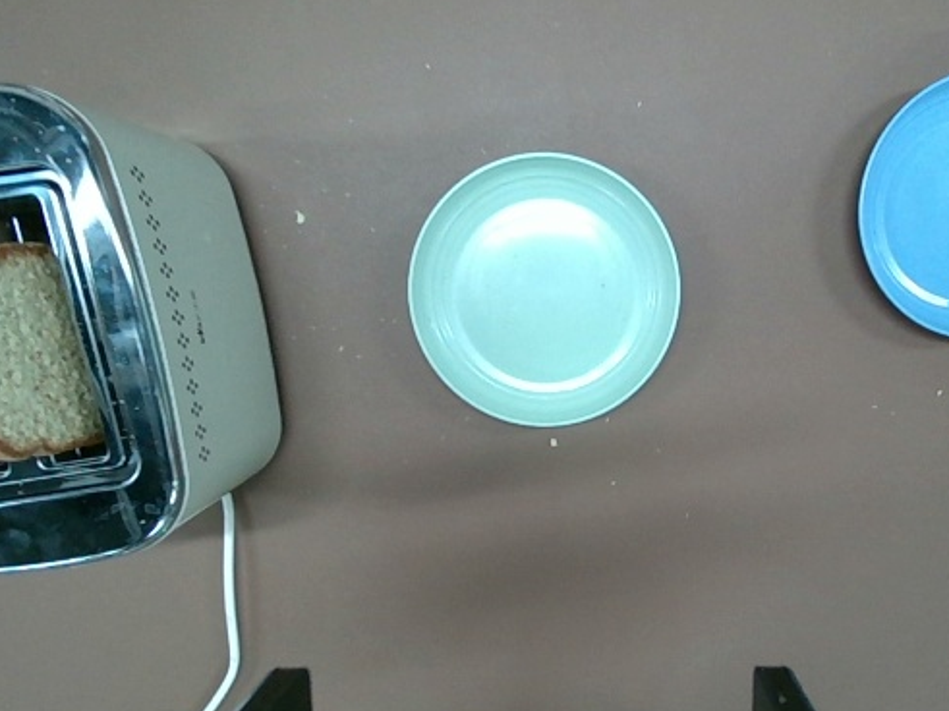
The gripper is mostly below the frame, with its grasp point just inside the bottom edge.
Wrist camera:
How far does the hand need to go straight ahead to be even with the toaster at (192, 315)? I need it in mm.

About 281 mm along the axis.

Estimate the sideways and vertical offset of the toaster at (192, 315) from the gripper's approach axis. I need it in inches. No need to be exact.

You'd move 9 in to the left and 3 in up.

